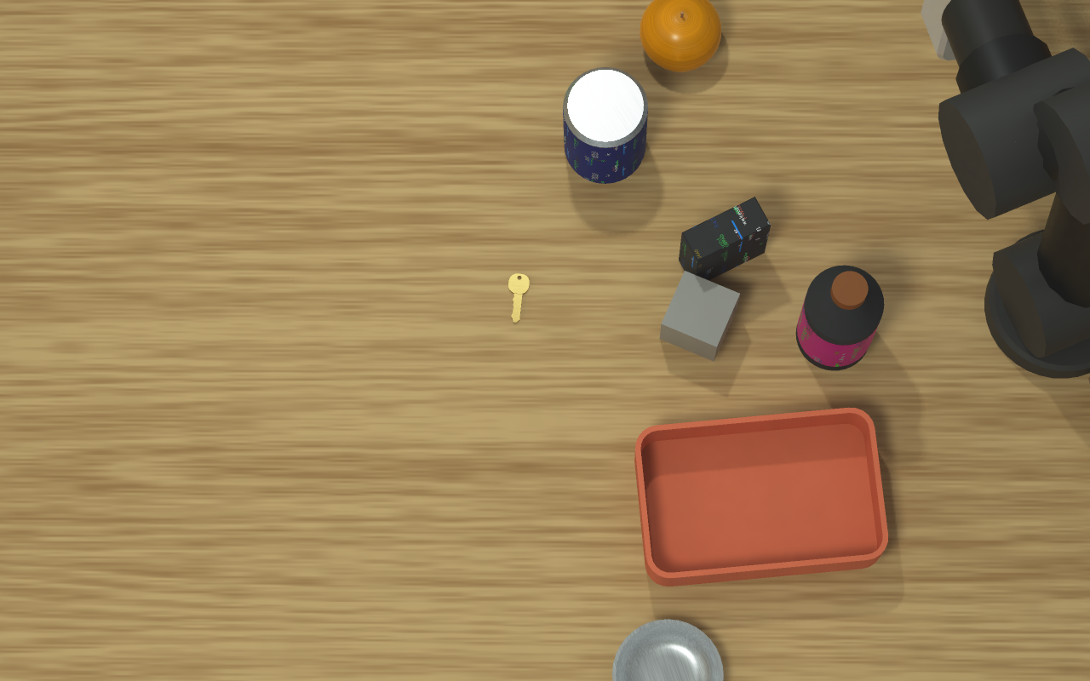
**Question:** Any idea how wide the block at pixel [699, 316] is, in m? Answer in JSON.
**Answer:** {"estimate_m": 0.05}

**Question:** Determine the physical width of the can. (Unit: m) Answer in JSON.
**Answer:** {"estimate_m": 0.07}

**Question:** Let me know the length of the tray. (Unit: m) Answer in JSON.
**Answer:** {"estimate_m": 0.21}

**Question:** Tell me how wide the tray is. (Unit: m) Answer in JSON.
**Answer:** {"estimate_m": 0.14}

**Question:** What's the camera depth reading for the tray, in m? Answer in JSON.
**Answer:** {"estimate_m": 2.25}

